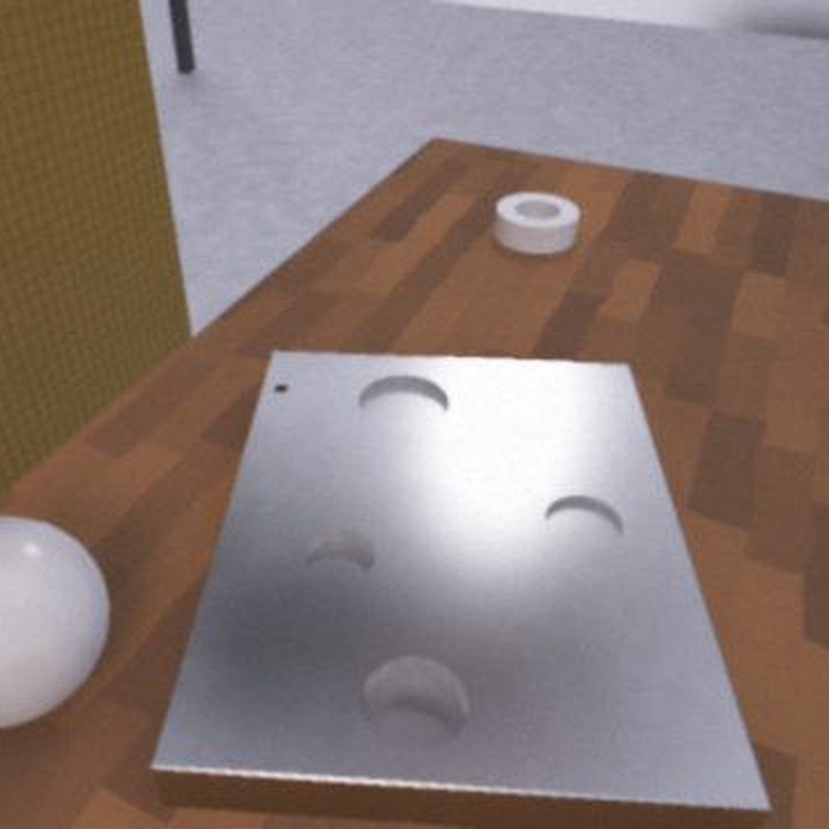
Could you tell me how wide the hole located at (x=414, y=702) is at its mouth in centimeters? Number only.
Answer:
3.3
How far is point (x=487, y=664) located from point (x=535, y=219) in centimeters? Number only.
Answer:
35.7
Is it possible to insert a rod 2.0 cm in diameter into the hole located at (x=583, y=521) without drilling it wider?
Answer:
yes
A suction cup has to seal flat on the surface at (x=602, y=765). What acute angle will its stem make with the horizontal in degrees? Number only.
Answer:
90
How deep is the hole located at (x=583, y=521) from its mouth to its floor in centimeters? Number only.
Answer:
0.4
